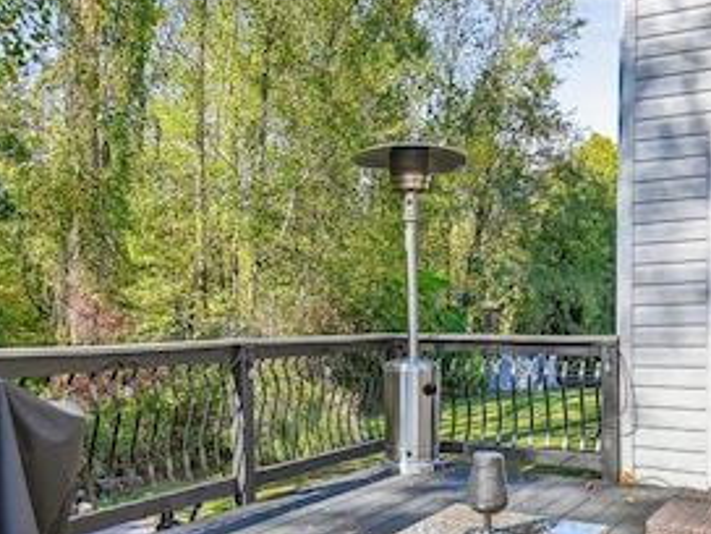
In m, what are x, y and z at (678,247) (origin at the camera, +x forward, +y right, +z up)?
(4.69, 1.92, 0.11)

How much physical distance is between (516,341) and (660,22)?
7.09 ft

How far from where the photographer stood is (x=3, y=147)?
8584 millimetres

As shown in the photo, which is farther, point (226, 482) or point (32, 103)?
point (32, 103)

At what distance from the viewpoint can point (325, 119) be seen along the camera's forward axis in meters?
8.87

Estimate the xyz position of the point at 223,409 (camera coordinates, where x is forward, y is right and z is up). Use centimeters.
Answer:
(531, -87, -95)

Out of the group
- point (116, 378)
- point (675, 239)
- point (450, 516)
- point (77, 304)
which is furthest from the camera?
point (77, 304)

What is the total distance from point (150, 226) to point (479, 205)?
669 cm

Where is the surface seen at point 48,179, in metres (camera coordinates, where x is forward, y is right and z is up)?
(8.53, -3.17, 0.89)

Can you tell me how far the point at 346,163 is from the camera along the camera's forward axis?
29.8ft

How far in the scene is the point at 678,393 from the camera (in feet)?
15.3

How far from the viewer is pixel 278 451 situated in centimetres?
610

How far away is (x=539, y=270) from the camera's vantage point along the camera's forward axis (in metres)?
13.1

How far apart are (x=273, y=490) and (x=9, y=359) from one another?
10.5 feet

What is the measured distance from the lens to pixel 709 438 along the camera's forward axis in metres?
4.53

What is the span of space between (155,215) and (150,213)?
0.06 meters

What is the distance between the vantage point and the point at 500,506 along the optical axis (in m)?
2.50

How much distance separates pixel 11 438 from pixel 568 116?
12871mm

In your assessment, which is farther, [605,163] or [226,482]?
[605,163]

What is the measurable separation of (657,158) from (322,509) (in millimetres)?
2842

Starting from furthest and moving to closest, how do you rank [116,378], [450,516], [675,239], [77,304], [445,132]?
1. [445,132]
2. [77,304]
3. [675,239]
4. [116,378]
5. [450,516]

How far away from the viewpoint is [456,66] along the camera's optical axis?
13.6 meters

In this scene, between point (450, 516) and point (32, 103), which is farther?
point (32, 103)
